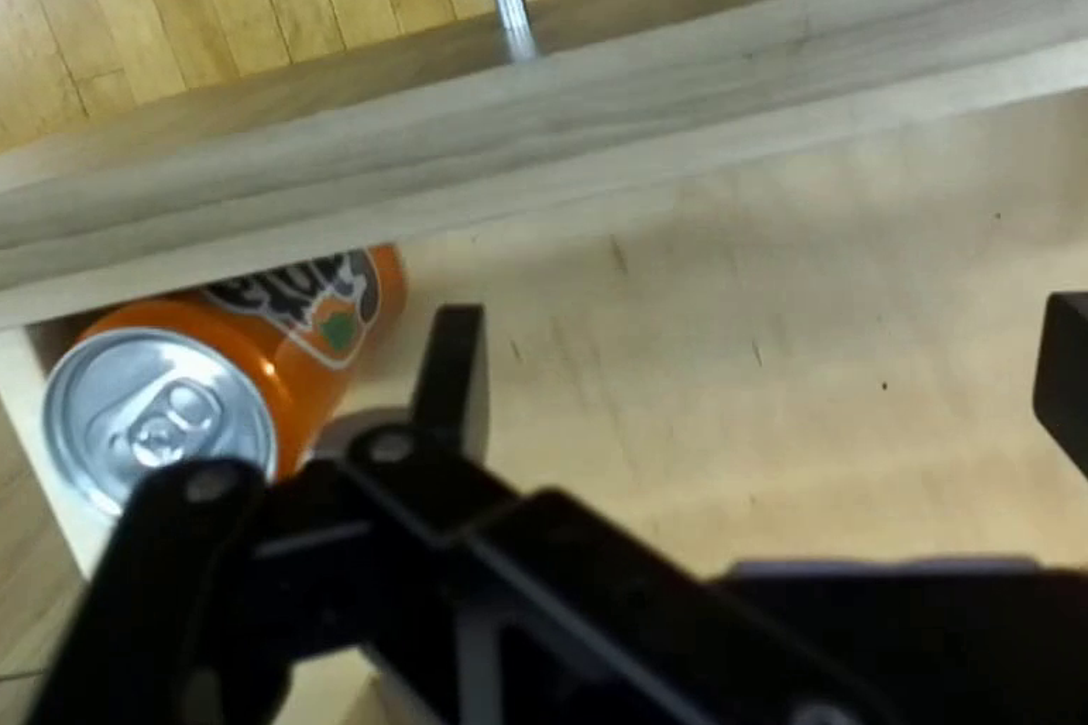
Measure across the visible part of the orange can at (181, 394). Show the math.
True size: about 7.4 cm
Endpoints: (46, 426), (361, 352)
Apparent size = sqrt((361 - 46)^2 + (426 - 352)^2) = 324 px
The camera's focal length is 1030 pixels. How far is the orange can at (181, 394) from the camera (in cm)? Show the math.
Depth = focal length * true size / apparent size = 1030 * 7.4 / 324 = 23.5 cm
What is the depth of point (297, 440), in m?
0.233
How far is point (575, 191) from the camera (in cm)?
21.2
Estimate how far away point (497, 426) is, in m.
0.336
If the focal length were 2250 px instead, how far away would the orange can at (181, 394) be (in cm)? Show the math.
Depth = focal length * true size / apparent size = 2250 * 7.4 / 324 = 51.4 cm
